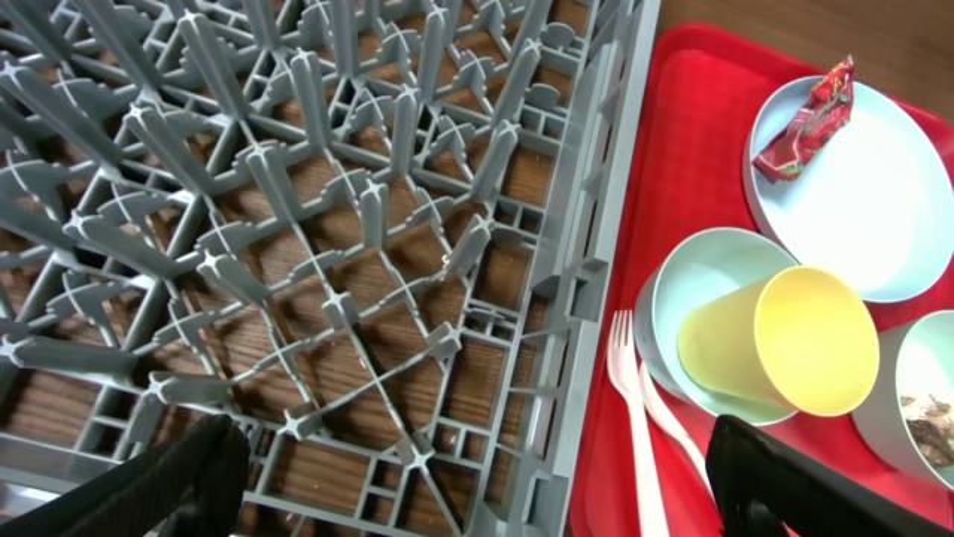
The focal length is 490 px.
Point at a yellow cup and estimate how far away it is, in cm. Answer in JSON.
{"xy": [780, 340], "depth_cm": 27.6}
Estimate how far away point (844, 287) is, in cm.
25.9
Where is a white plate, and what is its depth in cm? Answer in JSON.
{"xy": [859, 218], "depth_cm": 38.2}
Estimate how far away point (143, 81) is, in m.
0.28
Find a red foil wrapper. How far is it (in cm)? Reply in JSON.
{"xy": [783, 158], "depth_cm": 35.1}
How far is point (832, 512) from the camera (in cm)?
6.2
